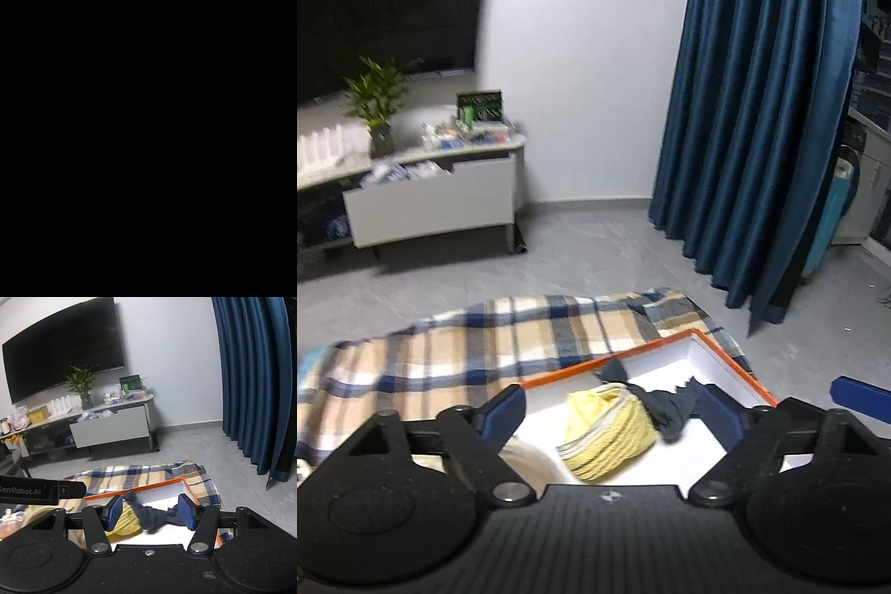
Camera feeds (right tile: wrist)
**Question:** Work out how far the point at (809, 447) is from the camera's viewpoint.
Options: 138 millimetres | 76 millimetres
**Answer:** 76 millimetres

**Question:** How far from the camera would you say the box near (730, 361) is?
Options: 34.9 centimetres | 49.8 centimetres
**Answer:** 34.9 centimetres

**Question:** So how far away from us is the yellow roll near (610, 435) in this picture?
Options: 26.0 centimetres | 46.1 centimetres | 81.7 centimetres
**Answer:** 26.0 centimetres

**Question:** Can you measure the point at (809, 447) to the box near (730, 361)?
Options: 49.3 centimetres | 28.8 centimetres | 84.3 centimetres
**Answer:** 28.8 centimetres

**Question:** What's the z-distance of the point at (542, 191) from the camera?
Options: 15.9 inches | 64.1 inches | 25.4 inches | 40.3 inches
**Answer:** 64.1 inches

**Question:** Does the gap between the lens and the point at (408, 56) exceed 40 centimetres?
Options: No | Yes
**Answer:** Yes

